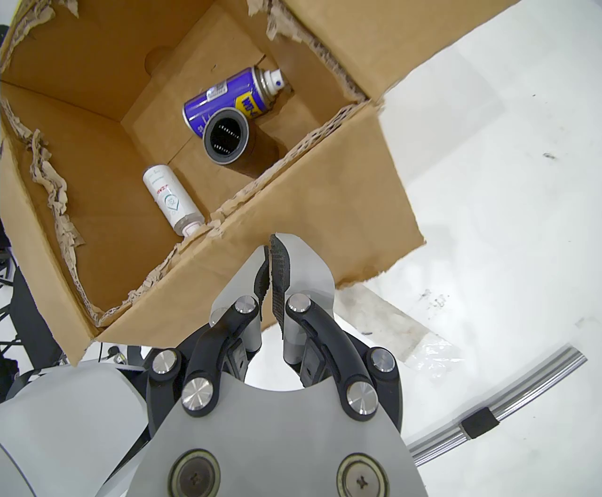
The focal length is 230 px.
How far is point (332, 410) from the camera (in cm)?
5.6
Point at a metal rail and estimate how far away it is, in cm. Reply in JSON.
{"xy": [518, 390], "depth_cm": 20.3}
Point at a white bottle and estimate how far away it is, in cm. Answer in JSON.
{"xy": [171, 200], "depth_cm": 25.8}
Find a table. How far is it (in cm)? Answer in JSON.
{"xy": [494, 164], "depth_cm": 19.6}
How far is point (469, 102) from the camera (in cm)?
19.7
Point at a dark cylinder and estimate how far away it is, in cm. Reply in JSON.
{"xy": [226, 136], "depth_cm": 20.8}
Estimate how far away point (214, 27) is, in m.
0.245
